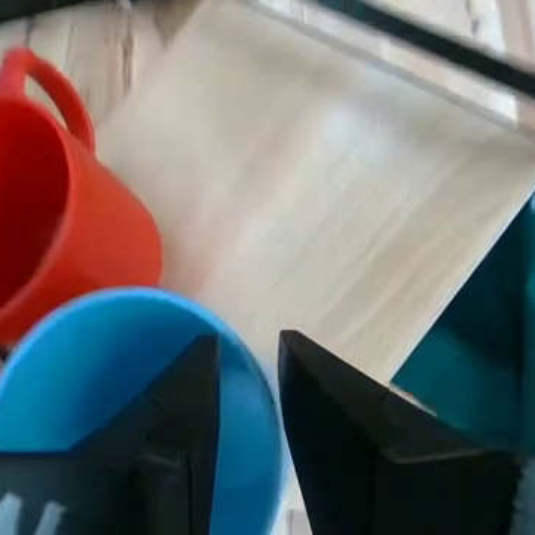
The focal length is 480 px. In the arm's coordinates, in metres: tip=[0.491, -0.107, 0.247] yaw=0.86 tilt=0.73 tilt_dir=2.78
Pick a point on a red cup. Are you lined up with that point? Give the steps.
Red cup: pixel (12, 229)
Going straight down, the gripper lands at: (305, 385)
Offset right in the image ≈ -0.116 m
Offset up in the image ≈ 0.065 m
Image right, in the arm's axes = (cos(yaw), sin(yaw)) = (cos(0.86), sin(0.86)) = (0.652, 0.758)
Image up, in the arm's axes = (-sin(yaw), cos(yaw)) = (-0.758, 0.652)
Move = offset right × image right + offset up × image up = -0.116 × (0.652, 0.758) + 0.065 × (-0.758, 0.652) = (-0.125, -0.046) m
New position = tip + move = (0.491, -0.107) + (-0.125, -0.046) = (0.366, -0.153) m
Distance to move = √((-0.125)² + (-0.046)²) = 0.133 m
Lined up (within 0.02 m)? 0.133 ≥ 0.02, so no
